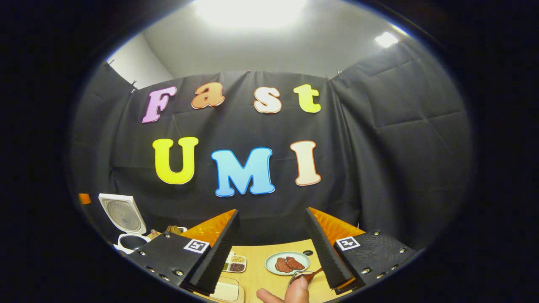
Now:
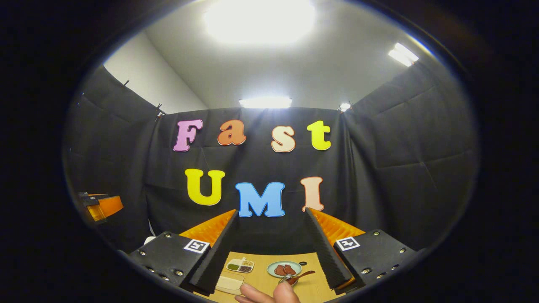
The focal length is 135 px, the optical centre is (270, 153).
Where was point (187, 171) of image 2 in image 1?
[155, 143]
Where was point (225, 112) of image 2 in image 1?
[202, 77]
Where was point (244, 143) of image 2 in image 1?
[222, 104]
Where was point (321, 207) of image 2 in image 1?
[317, 178]
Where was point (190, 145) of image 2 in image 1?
[160, 113]
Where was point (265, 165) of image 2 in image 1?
[247, 128]
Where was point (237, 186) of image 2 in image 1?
[214, 155]
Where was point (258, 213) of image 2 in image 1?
[242, 191]
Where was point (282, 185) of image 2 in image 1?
[269, 151]
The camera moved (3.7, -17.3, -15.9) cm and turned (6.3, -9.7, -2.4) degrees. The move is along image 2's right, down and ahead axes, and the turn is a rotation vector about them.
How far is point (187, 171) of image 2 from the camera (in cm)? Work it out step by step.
Match in image 1: (155, 143)
Lens distortion: too large to triangulate
Depth ≈ 86.0 cm
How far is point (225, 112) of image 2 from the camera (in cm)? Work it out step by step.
Match in image 1: (202, 77)
Lens distortion: too large to triangulate
Depth ≈ 104.3 cm
